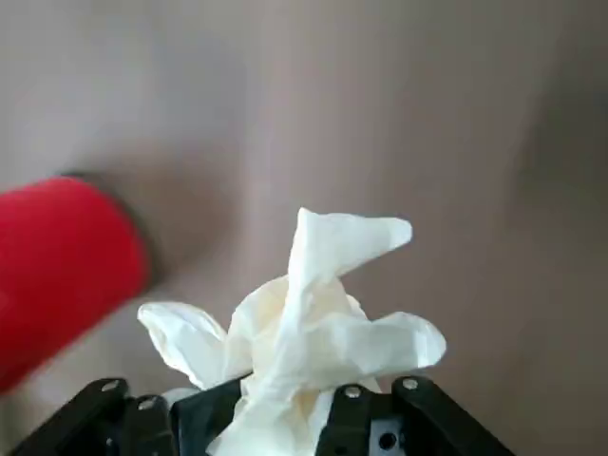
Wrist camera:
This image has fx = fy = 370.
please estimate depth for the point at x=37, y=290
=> About 0.323 m
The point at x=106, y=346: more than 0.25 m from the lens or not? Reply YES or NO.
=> YES
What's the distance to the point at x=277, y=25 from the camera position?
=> About 0.319 m
